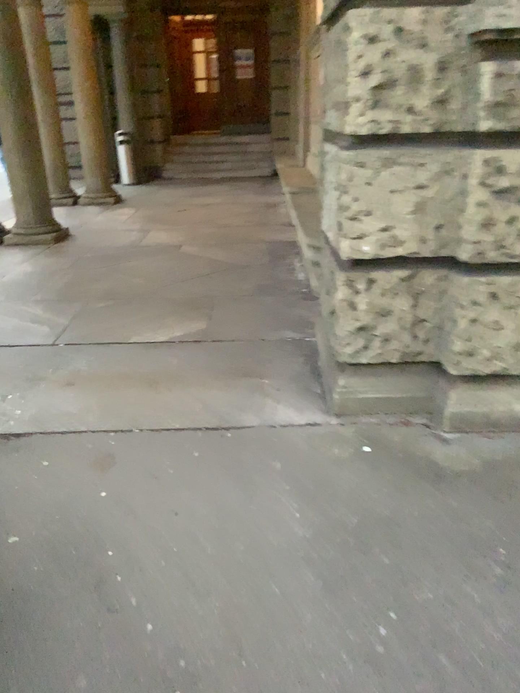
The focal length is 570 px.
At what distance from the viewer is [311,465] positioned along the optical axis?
2.45m

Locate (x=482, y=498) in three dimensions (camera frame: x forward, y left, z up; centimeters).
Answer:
(221, -86, -61)

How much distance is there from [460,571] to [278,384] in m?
1.47

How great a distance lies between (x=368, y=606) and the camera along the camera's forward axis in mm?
1764

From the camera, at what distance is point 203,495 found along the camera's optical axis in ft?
7.48

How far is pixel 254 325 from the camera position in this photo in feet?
13.0

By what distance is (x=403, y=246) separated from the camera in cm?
250

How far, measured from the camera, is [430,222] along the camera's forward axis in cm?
245

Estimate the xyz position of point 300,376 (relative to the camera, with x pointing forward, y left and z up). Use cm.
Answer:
(324, -24, -21)

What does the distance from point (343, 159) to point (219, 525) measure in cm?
154

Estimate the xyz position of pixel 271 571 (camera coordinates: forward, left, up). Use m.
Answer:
(1.91, -0.04, -0.77)

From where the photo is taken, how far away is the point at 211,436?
2684 mm

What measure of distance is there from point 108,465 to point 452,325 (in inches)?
64.5

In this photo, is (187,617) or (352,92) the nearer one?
(187,617)

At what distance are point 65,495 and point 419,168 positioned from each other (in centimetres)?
195

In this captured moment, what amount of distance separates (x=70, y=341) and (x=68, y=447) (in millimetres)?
1291

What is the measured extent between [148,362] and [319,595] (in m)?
1.94

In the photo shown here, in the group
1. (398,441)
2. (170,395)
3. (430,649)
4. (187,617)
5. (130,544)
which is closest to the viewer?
(430,649)

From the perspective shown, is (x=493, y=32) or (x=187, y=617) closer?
(x=187, y=617)

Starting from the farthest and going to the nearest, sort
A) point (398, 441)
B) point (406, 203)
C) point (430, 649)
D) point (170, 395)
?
1. point (170, 395)
2. point (398, 441)
3. point (406, 203)
4. point (430, 649)

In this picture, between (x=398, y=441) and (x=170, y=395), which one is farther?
(x=170, y=395)

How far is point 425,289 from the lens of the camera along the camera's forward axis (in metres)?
2.57

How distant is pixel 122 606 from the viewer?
178cm
